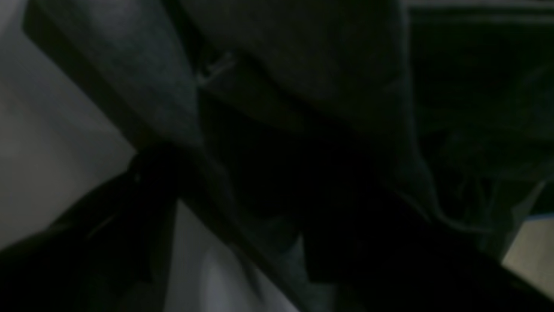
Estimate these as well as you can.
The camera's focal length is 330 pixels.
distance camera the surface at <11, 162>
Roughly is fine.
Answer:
89 mm
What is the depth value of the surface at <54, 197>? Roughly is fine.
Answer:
93 mm
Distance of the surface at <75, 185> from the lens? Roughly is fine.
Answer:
96 mm
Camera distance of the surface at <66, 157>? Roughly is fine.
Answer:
96 mm
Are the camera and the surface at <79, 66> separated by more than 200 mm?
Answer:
No
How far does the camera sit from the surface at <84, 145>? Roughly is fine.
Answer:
98 mm
